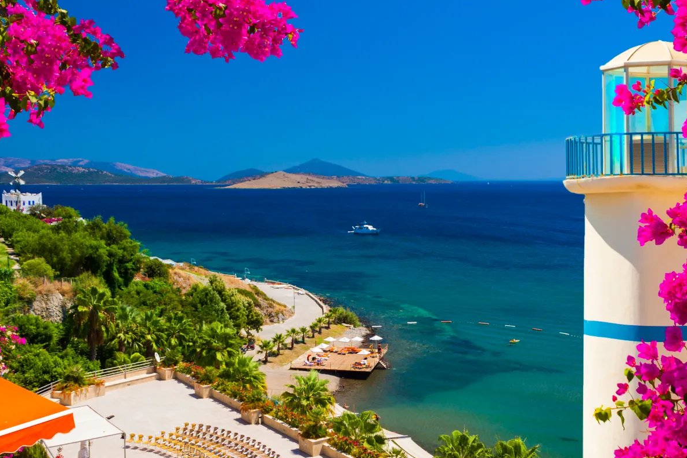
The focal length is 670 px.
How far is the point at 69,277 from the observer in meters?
34.9

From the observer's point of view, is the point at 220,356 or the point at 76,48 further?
the point at 220,356

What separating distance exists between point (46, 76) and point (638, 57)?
17.8 feet

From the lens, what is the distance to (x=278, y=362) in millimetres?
39953

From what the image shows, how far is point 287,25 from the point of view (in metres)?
3.76

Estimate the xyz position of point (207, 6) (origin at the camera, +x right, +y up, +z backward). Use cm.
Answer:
(-74, 120, -363)

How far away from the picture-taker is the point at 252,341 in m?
42.3

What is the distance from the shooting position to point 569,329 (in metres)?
52.2

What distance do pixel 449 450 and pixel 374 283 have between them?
56.1m

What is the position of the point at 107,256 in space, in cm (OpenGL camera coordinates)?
(-1418, -167, -3999)

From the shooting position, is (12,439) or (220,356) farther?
(220,356)

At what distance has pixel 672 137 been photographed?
6127 mm

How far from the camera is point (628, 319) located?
6.22 m

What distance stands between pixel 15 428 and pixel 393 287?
66367 mm

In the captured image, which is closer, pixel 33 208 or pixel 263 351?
pixel 263 351

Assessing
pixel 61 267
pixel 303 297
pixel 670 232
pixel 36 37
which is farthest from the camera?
pixel 303 297

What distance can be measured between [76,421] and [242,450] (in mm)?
4893

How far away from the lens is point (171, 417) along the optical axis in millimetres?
19744

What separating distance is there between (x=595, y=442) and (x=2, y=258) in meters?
37.6

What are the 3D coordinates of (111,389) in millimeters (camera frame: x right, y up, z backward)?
(-7781, -5374, -22178)

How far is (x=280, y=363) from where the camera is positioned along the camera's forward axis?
39.7 m

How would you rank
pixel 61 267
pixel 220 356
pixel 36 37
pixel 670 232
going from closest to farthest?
pixel 670 232 → pixel 36 37 → pixel 220 356 → pixel 61 267

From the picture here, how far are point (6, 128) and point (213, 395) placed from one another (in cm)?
1924
